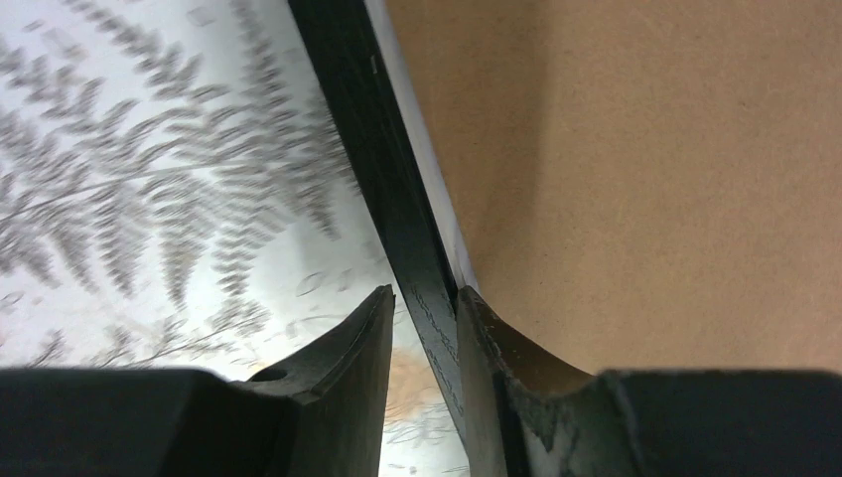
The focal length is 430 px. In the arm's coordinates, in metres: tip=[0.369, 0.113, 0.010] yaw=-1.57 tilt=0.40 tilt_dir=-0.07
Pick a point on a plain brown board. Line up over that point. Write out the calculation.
Plain brown board: pixel (632, 118)
Going straight down, the gripper lands at: (422, 293)
Error right in the image ≈ 0.063 m
Error up in the image ≈ 0.059 m
Image right, in the arm's axes = (cos(yaw), sin(yaw)) = (cos(-1.57), sin(-1.57)) = (0.001, -1.000)
Image up, in the arm's axes = (-sin(yaw), cos(yaw)) = (1.000, 0.001)
Move = error right × image right + error up × image up = 0.063 × (0.001, -1.000) + 0.059 × (1.000, 0.001) = (0.059, -0.063) m
Target = tip + move = (0.369, 0.113) + (0.059, -0.063) = (0.428, 0.050) m
Length of the move = √(0.059² + (-0.063)²) = 0.086 m
Lined up already (within 0.02 m)? 0.086 ≥ 0.02, so no
